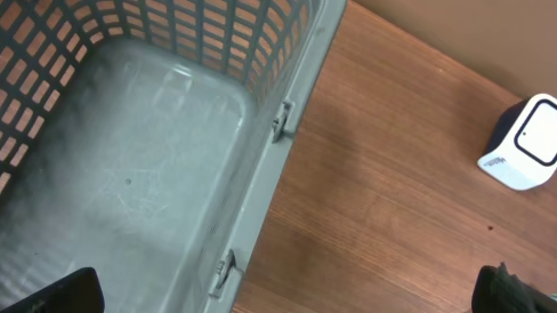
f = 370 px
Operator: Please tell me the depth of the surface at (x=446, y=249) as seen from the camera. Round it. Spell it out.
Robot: Fifty-three centimetres.
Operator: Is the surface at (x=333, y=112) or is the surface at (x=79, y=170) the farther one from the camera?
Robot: The surface at (x=333, y=112).
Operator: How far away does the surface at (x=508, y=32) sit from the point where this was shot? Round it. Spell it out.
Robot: Fifty-four centimetres.
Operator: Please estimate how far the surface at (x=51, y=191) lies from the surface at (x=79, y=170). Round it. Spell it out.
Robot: Four centimetres.
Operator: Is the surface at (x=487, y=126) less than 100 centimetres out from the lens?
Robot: Yes.
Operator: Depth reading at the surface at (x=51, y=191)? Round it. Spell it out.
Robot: Forty-seven centimetres.
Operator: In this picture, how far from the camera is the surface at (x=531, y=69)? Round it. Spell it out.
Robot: Fifty-seven centimetres.
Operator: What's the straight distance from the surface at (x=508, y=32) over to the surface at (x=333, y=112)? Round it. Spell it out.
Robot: Twenty-nine centimetres.
